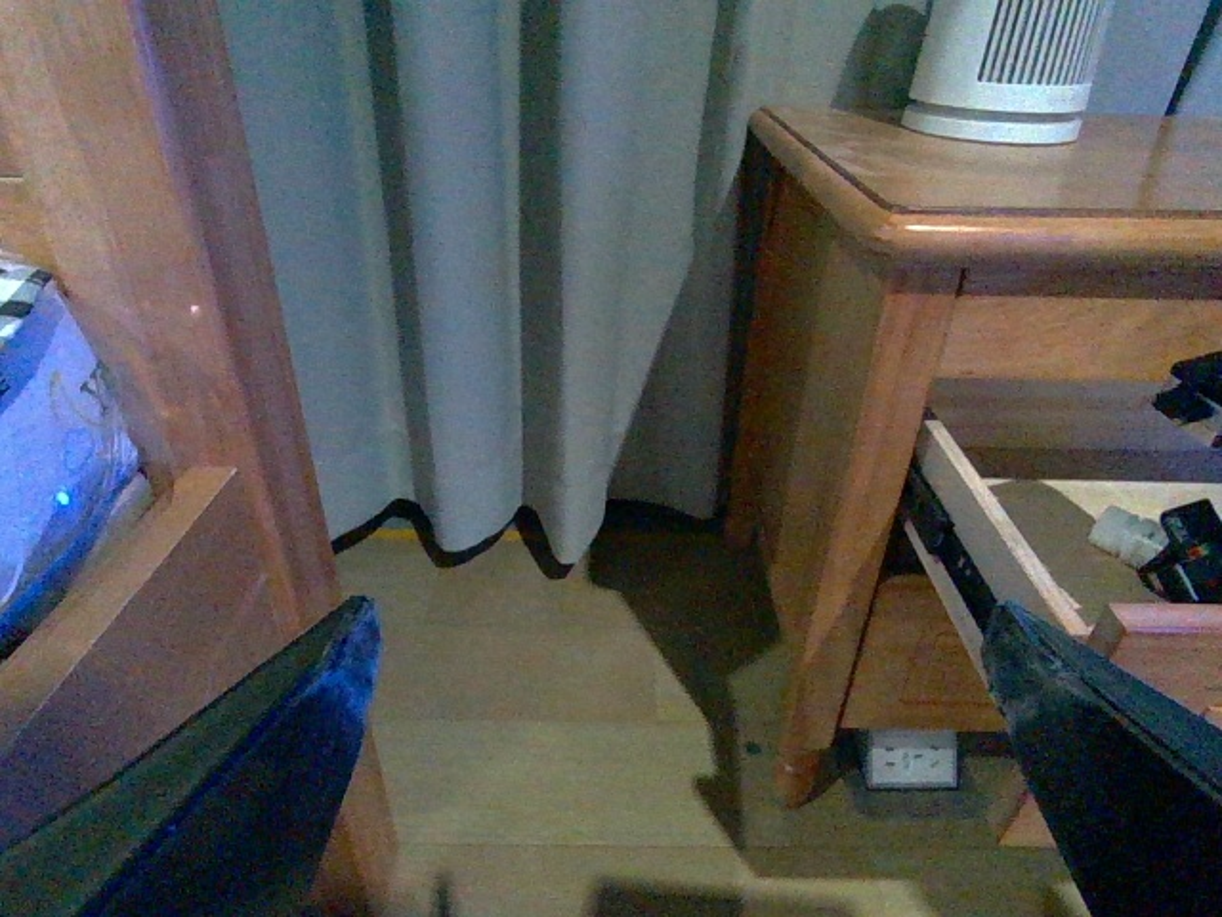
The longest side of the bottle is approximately 3.7 cm.
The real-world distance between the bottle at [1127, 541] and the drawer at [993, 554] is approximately 10.8 cm.
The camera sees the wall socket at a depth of 65.0 cm.
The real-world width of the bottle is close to 2.5 cm.
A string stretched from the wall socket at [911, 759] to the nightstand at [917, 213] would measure 47.8 cm.
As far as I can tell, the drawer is 34.5 cm from the camera.
